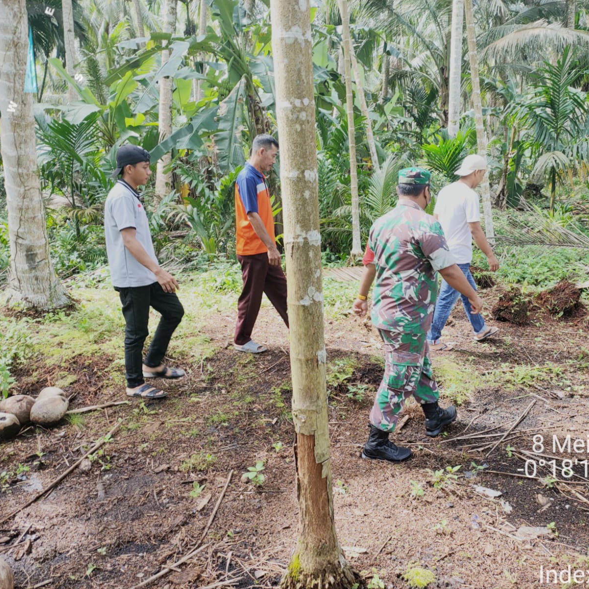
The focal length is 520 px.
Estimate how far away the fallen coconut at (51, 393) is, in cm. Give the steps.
Opposite edges: (36, 399), (66, 396)
Actual size ≈ 22.3 cm
Apparent size = √((66 - 36)² + (399 - 396)²) = 30 px
Distance = focal length × actual size / apparent size = 520 × 22.3 / 30 = 386.5 cm
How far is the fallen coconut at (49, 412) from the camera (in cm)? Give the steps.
Opposite edges: (30, 410), (67, 410)
Actual size ≈ 26.1 cm
Apparent size = 67 - 30 = 37 px
Distance = focal length × actual size / apparent size = 520 × 26.1 / 37 = 366.8 cm
